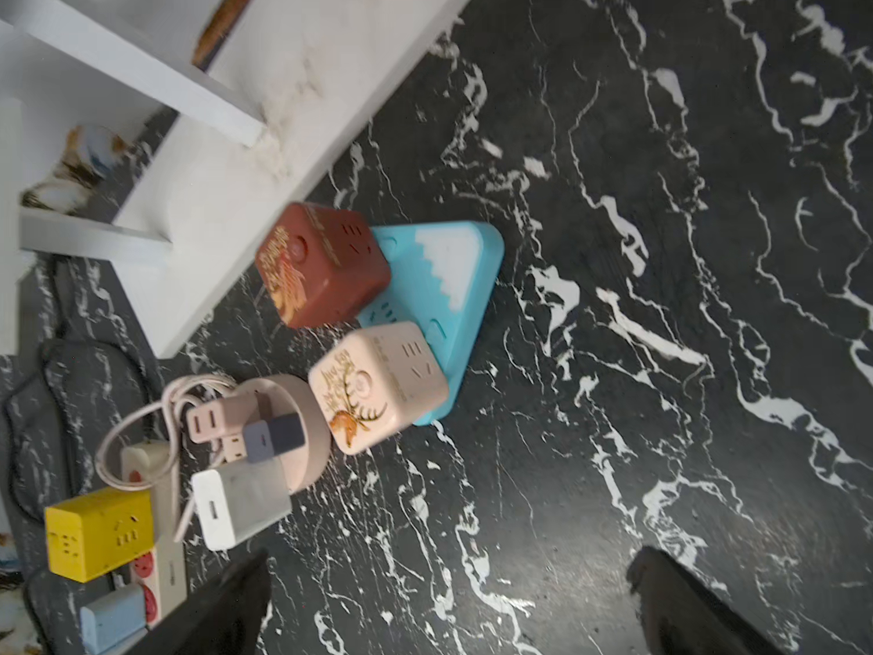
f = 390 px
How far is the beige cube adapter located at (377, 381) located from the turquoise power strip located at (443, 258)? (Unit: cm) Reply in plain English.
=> A string stretched from the beige cube adapter located at (377, 381) to the turquoise power strip located at (443, 258) would measure 8.6 cm.
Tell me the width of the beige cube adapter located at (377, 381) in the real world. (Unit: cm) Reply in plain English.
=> From the image, the width of the beige cube adapter located at (377, 381) is estimated at 7.5 cm.
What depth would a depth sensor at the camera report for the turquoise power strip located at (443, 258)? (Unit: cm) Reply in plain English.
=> The estimated depth of the turquoise power strip located at (443, 258) from the camera is 25.0 cm.
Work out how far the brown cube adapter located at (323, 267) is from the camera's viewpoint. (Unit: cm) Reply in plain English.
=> The brown cube adapter located at (323, 267) sits 22.8 cm from the camera.
